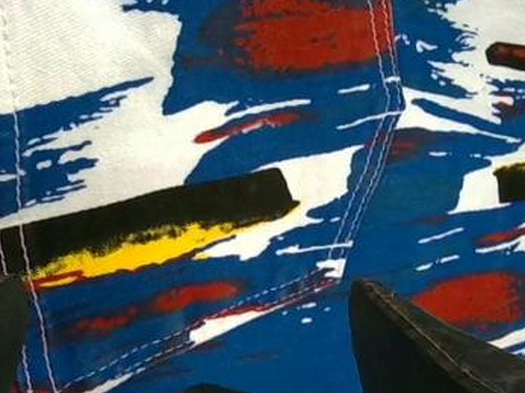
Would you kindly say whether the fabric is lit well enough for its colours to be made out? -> Yes, the fabric is lit well enough for its colours to be seen clearly.
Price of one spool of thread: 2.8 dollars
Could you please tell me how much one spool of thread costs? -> One spool of thread costs 2.8 dollars.
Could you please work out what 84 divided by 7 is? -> 84 divided by 7 is 12.
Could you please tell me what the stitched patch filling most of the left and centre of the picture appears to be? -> It appears to be a pocket sewn onto a piece of patterned fabric.
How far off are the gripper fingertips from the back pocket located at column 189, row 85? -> 69 mm.
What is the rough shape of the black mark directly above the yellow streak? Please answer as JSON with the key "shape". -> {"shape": "long rectangular bar"}
